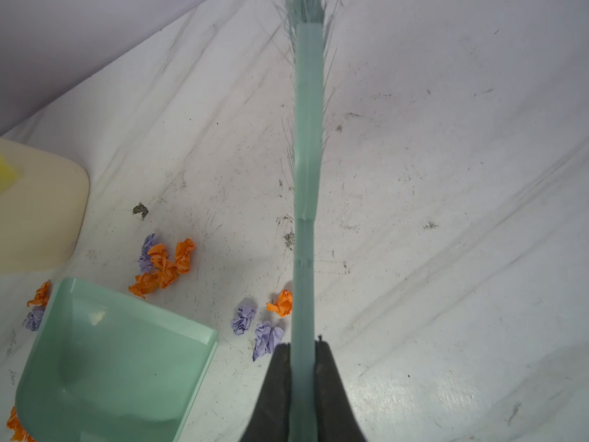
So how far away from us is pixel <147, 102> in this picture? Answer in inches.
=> Roughly 16.2 in from the viewpoint.
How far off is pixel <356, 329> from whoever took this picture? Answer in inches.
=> Close to 10.7 in.
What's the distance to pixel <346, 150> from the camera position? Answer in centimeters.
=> It's 29.2 cm away.
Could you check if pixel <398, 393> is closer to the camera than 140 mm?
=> Nope
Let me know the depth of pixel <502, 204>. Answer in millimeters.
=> Around 236 mm.
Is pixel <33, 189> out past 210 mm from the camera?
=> Yep
